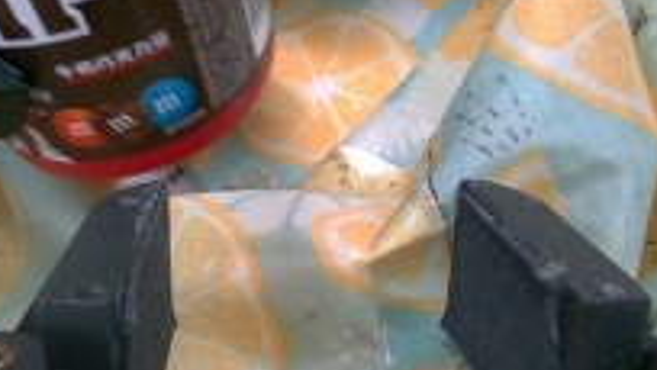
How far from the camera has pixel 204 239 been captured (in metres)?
0.13

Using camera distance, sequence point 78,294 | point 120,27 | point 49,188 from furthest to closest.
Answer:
point 49,188 > point 120,27 > point 78,294

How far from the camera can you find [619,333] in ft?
0.25

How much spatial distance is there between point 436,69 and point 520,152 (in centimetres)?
6.3

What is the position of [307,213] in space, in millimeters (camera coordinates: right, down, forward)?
(-4, 5, 125)

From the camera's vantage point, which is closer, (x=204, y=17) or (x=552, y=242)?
(x=552, y=242)

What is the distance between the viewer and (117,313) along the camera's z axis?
0.07 meters

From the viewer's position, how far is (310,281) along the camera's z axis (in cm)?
11.8

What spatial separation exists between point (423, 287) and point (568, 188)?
0.03m

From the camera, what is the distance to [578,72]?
11.8 cm

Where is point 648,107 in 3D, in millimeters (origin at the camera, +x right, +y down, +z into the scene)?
(53, -13, 122)

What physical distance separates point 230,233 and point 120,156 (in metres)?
0.03

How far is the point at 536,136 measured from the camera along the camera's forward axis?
114mm

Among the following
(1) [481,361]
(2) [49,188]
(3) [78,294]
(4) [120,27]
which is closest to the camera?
(3) [78,294]

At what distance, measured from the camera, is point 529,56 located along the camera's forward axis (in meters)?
0.12

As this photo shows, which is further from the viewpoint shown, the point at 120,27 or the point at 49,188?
the point at 49,188

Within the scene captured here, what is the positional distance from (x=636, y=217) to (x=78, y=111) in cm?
10.1

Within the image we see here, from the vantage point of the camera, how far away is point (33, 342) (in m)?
0.07

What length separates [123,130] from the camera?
5.47 inches

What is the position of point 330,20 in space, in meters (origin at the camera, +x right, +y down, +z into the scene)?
(0.000, -0.044, 0.192)

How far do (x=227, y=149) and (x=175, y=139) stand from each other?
34 millimetres

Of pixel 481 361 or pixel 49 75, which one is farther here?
pixel 49 75

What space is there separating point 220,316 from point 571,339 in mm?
63
